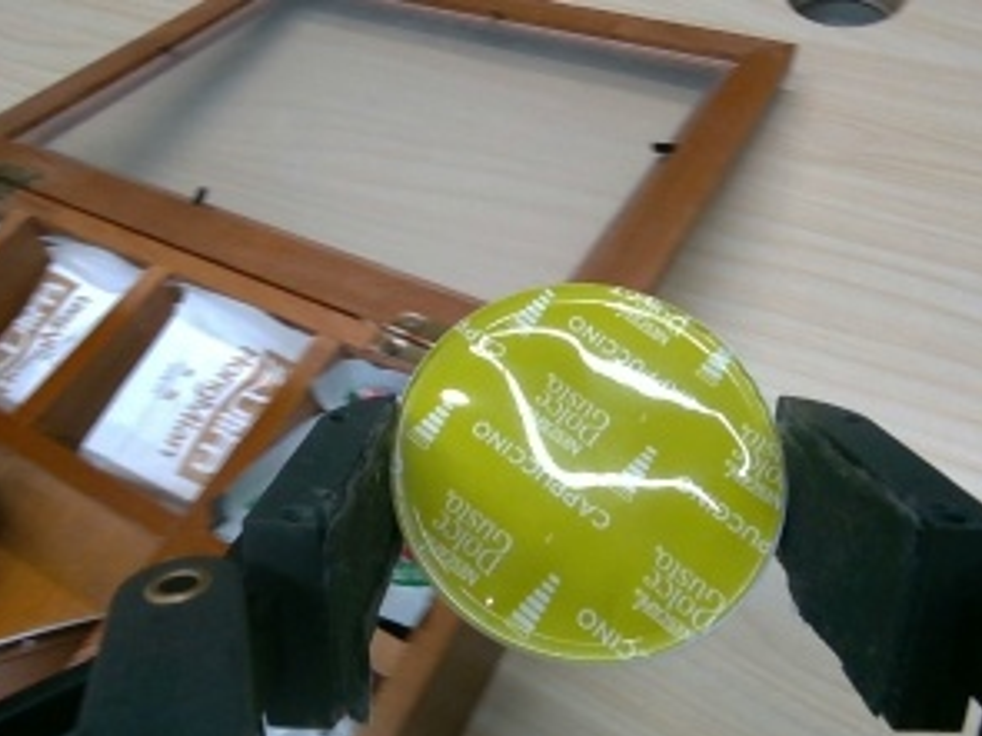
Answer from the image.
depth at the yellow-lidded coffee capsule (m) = 0.084
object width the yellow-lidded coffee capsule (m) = 0.046
